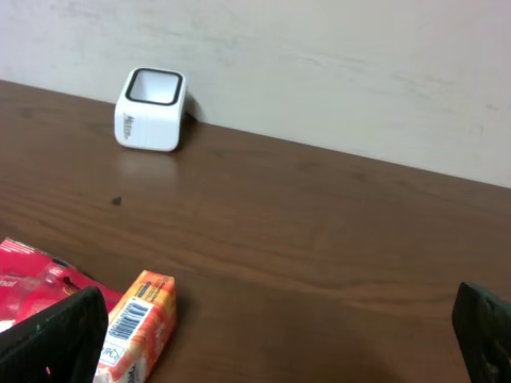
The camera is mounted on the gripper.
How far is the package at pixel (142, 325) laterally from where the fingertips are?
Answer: 81 millimetres to the left.
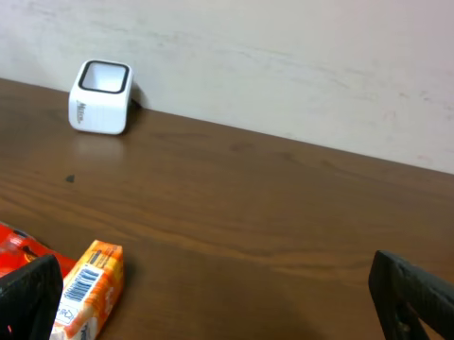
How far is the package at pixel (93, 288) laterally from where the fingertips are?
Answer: 81 millimetres to the left.
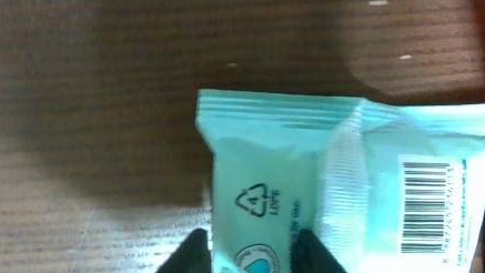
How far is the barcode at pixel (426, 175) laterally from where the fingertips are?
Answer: 51 millimetres to the right.
